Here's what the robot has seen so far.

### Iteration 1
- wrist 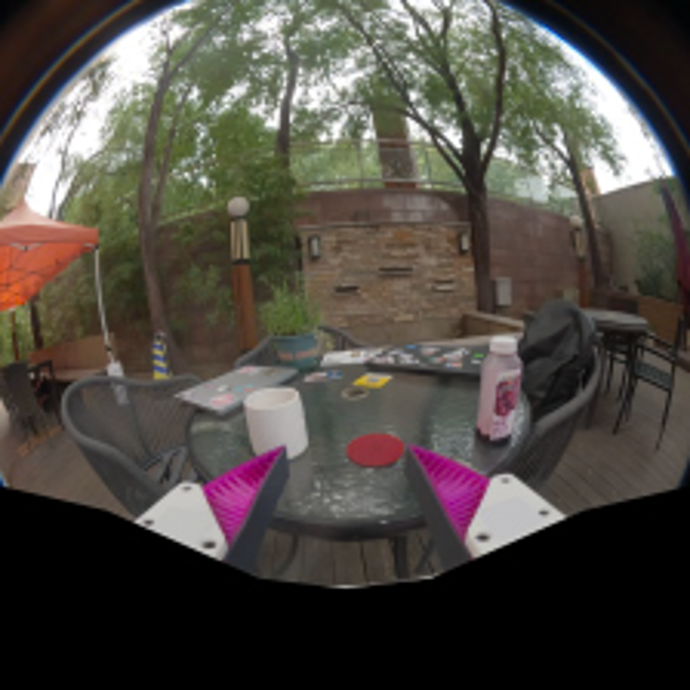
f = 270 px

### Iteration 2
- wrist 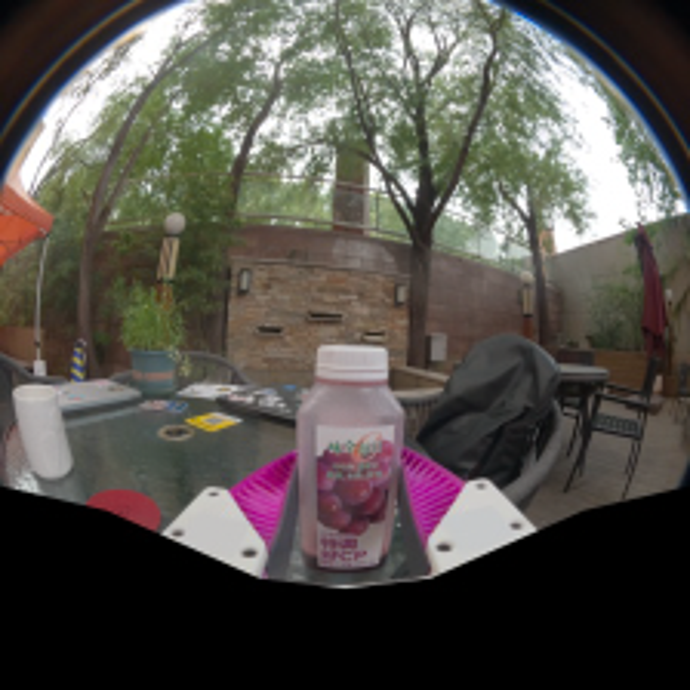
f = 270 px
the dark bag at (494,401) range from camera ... 0.48 meters
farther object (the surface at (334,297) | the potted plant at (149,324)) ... the surface at (334,297)
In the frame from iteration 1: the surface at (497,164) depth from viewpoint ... 3.22 meters
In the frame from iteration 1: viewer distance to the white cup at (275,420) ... 0.36 meters
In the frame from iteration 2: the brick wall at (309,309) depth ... 3.42 meters
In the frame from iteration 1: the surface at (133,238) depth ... 2.34 meters
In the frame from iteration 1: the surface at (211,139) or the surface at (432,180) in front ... the surface at (211,139)
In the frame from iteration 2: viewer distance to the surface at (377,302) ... 3.75 meters
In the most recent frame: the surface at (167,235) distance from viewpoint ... 2.05 meters
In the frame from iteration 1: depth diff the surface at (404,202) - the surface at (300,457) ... 2.97 meters
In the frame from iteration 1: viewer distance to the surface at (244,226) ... 2.47 meters
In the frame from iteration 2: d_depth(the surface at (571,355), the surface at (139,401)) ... 1.93 meters
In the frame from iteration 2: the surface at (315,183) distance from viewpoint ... 3.33 meters
